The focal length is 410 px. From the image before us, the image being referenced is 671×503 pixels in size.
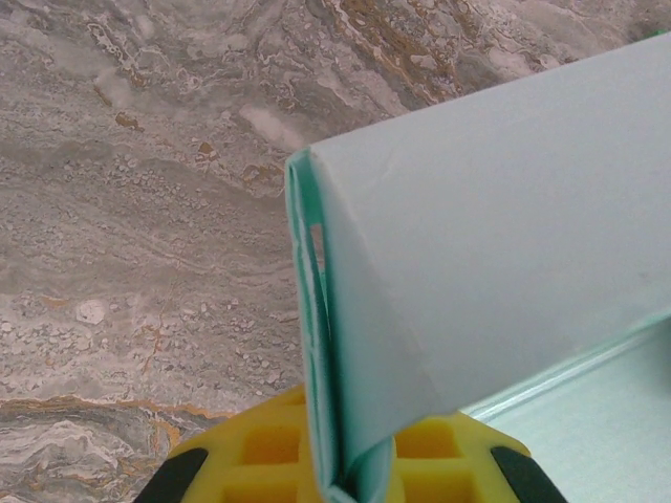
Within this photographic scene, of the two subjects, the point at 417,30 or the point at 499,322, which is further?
the point at 417,30

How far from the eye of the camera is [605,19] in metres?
0.280

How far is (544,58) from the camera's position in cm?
26.0

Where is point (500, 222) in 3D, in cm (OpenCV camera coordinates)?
(2.9, -0.5, 7.6)

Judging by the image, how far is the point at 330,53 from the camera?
0.212 meters

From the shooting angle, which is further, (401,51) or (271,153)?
(401,51)

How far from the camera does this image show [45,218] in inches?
6.54

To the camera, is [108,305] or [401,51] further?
[401,51]

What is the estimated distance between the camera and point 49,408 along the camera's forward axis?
0.534 ft

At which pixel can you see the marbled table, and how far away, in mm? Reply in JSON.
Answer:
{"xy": [127, 210], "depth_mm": 176}

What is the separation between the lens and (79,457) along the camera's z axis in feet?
0.541

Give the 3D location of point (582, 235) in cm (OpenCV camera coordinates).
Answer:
(4.3, -0.3, 7.3)

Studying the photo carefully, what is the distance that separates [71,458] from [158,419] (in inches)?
1.35

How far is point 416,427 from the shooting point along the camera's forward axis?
0.229ft

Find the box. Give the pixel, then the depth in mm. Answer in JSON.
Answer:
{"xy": [503, 231], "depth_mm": 74}

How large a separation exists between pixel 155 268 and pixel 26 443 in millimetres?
82

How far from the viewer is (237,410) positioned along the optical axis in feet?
0.611

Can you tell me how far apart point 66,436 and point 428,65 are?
25.0 centimetres

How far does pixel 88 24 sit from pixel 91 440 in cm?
17.6
